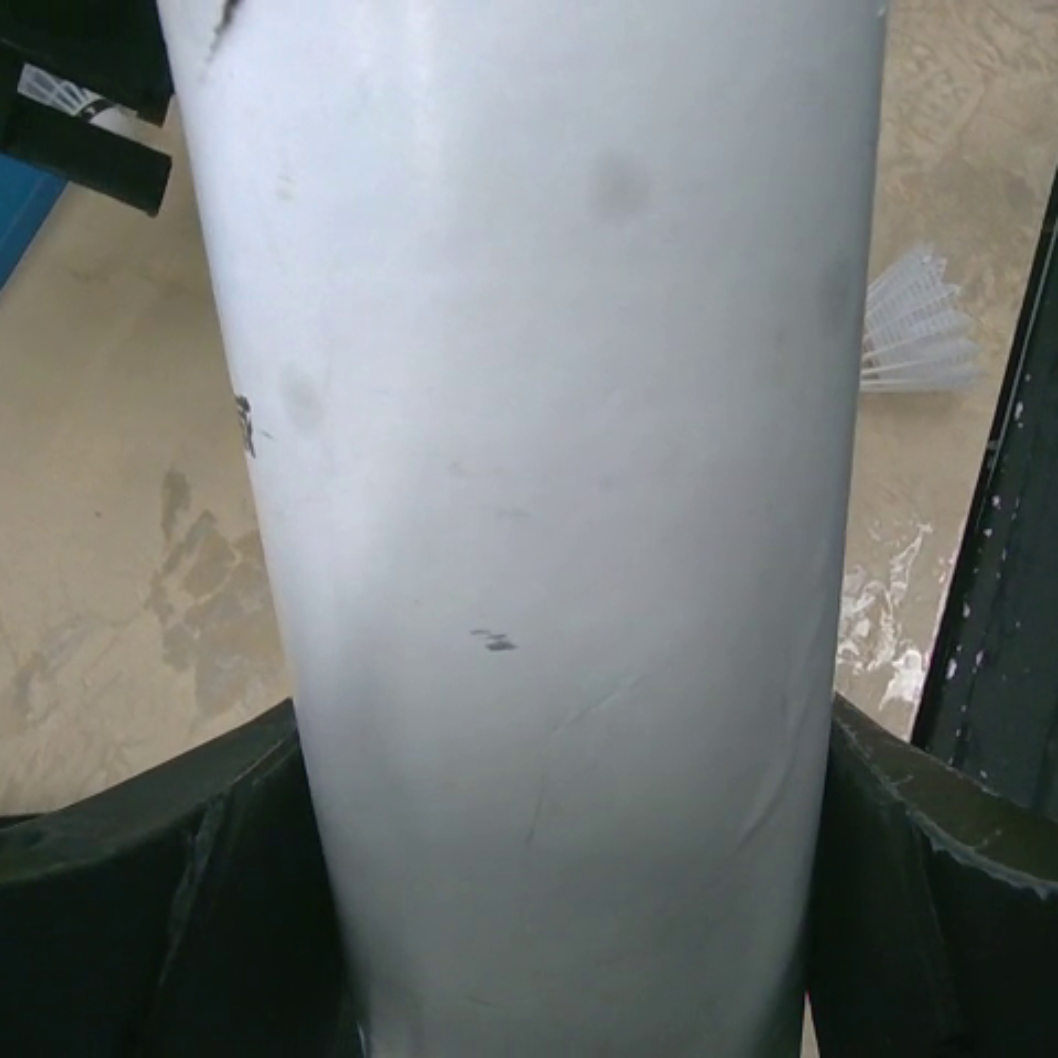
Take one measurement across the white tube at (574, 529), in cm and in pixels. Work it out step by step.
True size ≈ 5.5 cm
Endpoints: (261, 529), (843, 529)
Size in the image = 843 − 261 = 582 px
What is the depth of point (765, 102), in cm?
6.2
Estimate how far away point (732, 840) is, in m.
0.084
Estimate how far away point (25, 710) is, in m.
0.355
